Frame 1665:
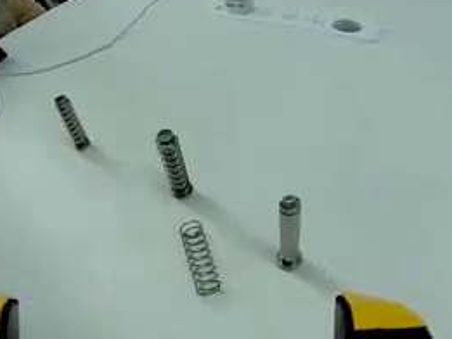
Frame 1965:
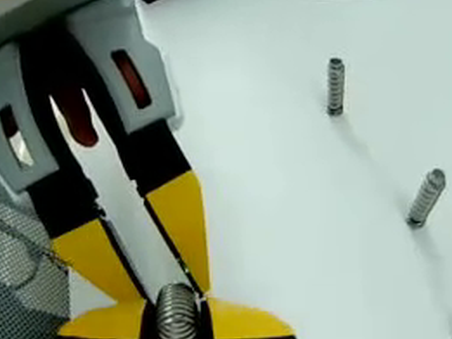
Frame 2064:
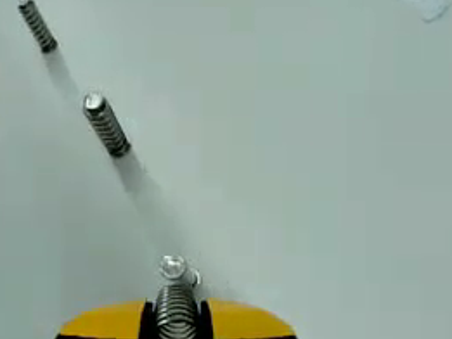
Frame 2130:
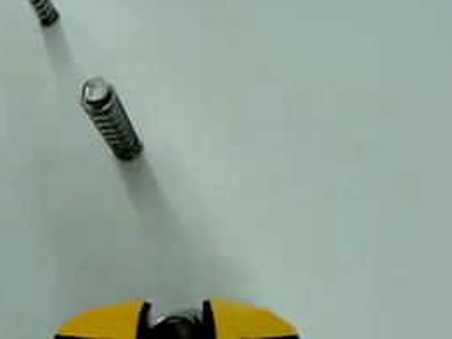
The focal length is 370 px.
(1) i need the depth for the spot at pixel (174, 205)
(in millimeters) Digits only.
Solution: 180
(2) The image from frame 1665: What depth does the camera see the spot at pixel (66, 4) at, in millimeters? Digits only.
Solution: 758
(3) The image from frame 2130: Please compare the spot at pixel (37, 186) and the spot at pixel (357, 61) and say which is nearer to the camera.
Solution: spot at pixel (37, 186)
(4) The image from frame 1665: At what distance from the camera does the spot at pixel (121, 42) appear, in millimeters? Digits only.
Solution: 509
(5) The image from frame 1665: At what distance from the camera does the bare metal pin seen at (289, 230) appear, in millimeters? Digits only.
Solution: 195
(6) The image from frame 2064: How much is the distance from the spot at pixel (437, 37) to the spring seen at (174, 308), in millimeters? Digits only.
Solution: 319
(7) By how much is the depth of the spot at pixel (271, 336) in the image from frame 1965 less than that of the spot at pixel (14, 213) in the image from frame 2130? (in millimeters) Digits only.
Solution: 91
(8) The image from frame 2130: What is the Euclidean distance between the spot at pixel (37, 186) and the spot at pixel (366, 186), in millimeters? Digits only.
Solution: 178
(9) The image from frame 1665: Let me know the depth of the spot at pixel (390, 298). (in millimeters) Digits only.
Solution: 196
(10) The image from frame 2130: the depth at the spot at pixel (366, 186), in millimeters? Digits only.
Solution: 182
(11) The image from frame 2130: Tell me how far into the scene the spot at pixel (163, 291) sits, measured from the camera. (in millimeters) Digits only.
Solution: 164
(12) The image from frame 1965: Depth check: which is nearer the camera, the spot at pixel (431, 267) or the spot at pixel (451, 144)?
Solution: spot at pixel (431, 267)
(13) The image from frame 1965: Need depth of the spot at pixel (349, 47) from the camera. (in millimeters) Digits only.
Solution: 381
